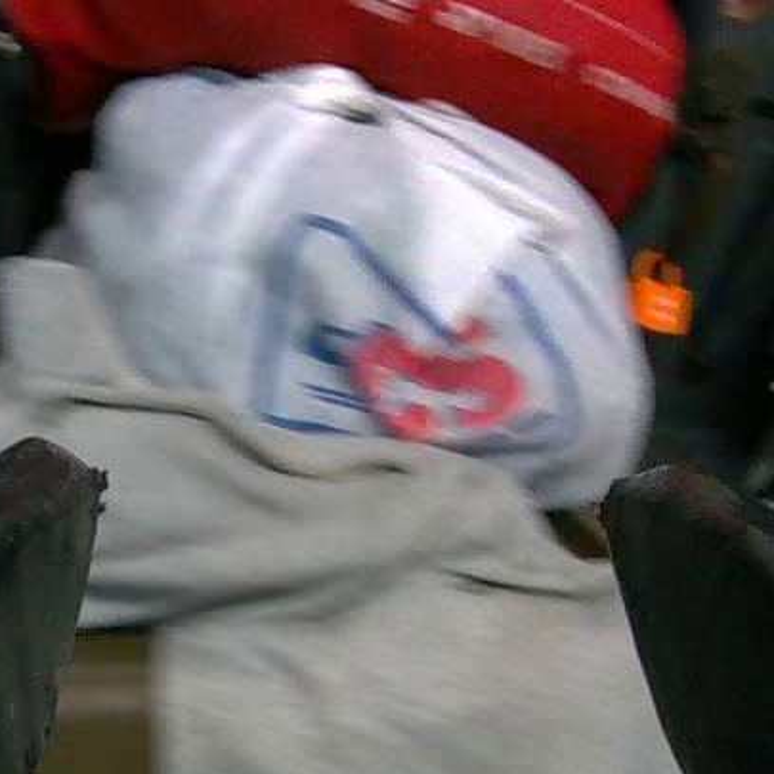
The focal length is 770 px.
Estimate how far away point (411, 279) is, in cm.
34.3
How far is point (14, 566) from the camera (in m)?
0.07
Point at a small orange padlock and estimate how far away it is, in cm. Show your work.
Location: (660, 295)
Endpoints: (662, 255), (662, 333)
Span in the image = 333 - 255 = 78 px
Actual span ≈ 8.5 cm
Depth = focal length * actual span / span in the image = 770 * 8.5 / 78 = 83.9 cm
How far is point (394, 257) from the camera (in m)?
0.34
